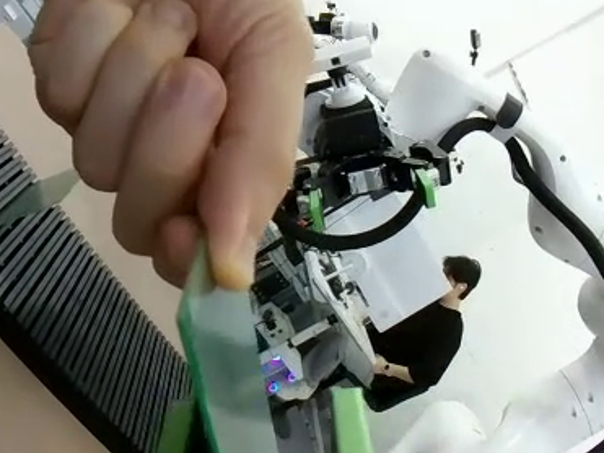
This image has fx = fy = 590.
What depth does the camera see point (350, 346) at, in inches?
113.6in
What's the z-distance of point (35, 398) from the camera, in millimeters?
400mm
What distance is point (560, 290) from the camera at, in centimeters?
414.0cm
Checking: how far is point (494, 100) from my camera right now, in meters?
0.660m
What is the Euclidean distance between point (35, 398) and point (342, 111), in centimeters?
37.5cm
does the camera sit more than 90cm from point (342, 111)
no
